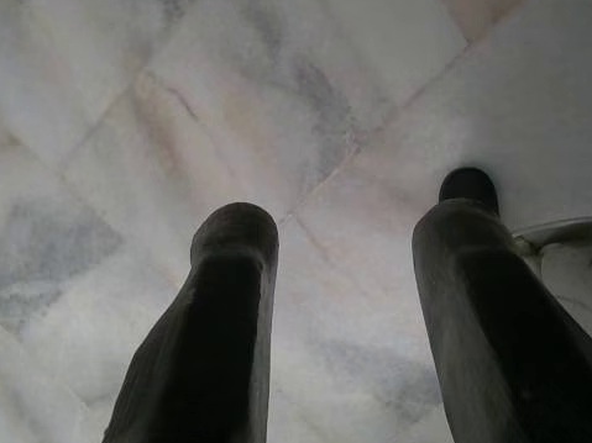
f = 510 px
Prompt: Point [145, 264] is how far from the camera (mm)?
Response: Approximately 692 millimeters.

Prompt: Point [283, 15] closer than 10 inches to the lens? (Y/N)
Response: N.

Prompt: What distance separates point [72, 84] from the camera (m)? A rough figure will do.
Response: Approximately 0.66 meters.

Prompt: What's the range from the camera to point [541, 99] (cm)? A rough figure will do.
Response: Approximately 57 centimeters.

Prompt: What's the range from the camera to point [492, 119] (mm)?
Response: Approximately 584 millimeters.

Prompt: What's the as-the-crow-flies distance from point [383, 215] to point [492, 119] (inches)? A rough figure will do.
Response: Approximately 7 inches.

